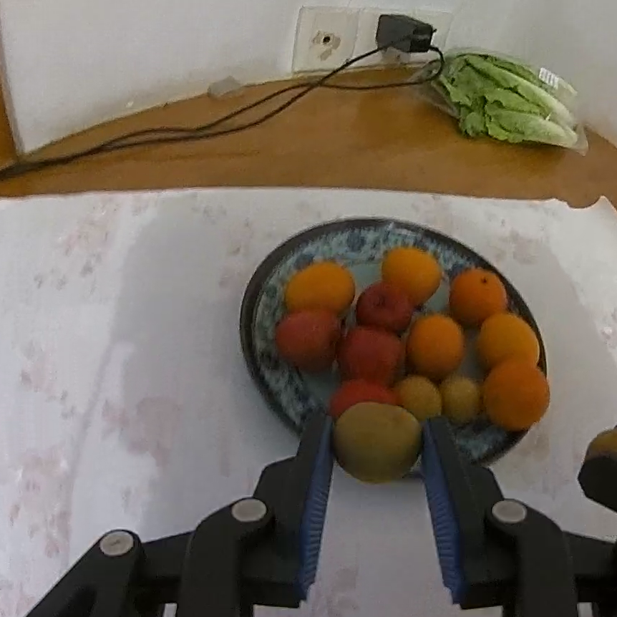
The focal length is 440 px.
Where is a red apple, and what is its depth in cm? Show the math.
Position in the image: (384, 308)
Edge pixels: (358, 299), (412, 313)
Apparent size = √((412 - 358)² + (313 - 299)²) = 56 px
Actual size ≈ 3.0 cm
Distance = focal length · actual size / apparent size = 440 · 3.0 / 56 = 23.6 cm
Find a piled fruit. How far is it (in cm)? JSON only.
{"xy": [400, 360], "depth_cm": 21.4}
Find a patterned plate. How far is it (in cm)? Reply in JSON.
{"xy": [356, 243], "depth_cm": 28.6}
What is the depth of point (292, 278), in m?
0.233
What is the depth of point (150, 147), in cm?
34.8
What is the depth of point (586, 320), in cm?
30.3
